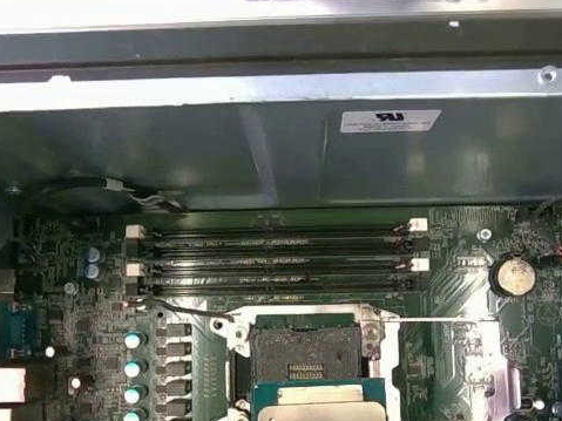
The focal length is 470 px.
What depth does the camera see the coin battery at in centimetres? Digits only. 24.6
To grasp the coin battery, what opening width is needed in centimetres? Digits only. 2.5
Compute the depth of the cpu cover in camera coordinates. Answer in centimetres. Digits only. 24.3
